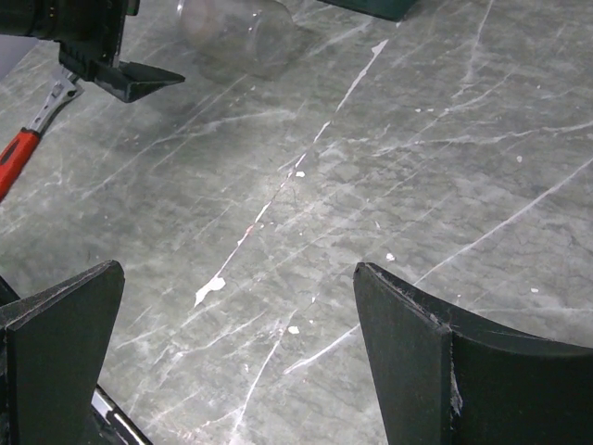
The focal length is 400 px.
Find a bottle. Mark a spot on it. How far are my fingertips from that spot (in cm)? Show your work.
Where the fingertips would meet: at (238, 271), depth ~ 14.9 cm
Bottle: at (239, 31), depth ~ 43.0 cm
Forward = object depth - fingertip depth = 43.0 - 14.9 = 28.1 cm
Right of the fingertips ~ -1.0 cm
Down from the fingertips ~ -22.1 cm
Total distance = sqrt(forward**2 + right**2 + down**2) = sqrt(28.1**2 + (-1.0)**2 + (-22.1)**2) = 35.8 cm
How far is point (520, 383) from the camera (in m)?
0.06
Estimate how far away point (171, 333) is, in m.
0.34
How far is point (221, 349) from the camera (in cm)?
32.5
